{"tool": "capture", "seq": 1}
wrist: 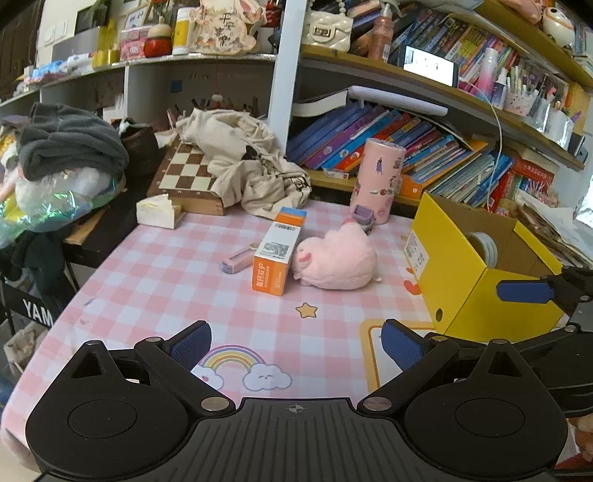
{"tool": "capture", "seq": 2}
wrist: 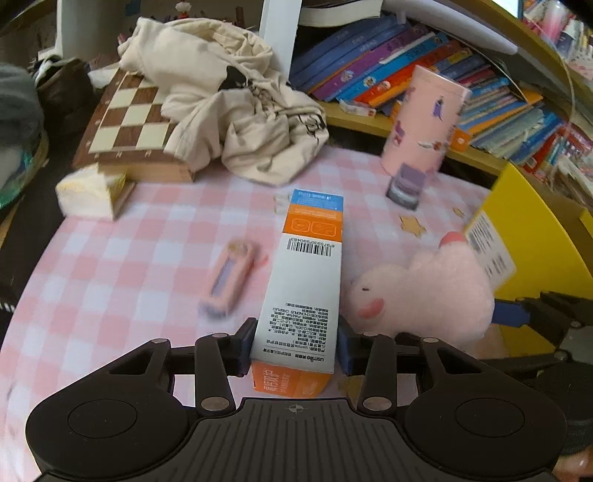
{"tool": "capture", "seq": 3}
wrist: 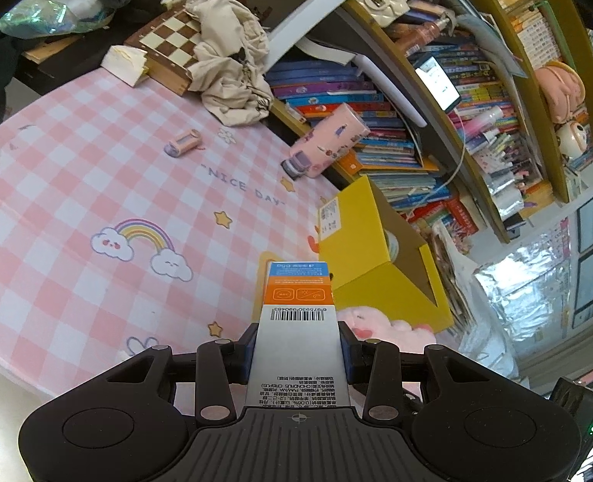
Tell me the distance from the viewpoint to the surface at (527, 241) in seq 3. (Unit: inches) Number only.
30.5
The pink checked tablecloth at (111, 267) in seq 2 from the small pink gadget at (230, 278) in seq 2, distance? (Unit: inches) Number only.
4.3
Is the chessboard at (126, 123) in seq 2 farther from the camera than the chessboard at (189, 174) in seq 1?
no
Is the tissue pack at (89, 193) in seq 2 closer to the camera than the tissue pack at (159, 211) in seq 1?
yes
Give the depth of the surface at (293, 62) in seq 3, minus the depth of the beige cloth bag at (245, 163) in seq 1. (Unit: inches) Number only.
4.4
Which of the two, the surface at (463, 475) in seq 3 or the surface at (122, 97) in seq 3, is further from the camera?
surface at (122, 97) in seq 3
